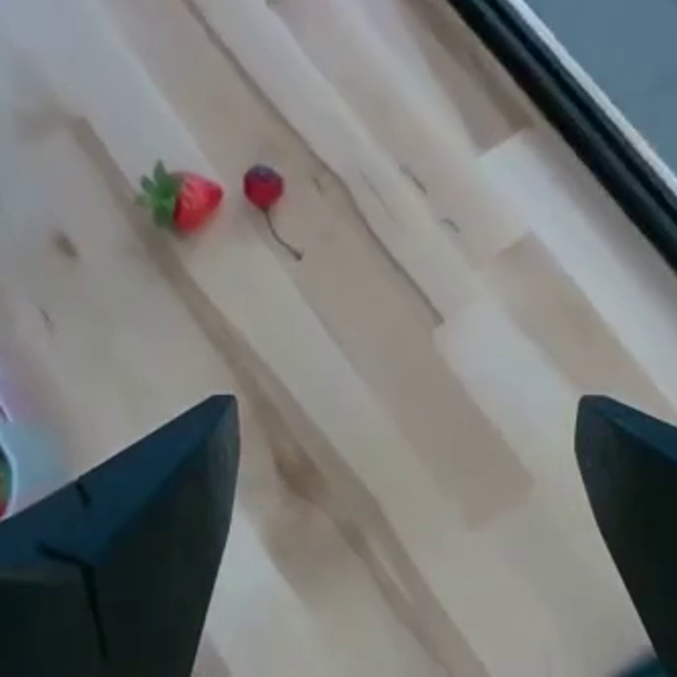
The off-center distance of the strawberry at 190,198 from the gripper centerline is 10.1 cm to the left.
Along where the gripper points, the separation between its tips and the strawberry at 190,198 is 24.5 cm.
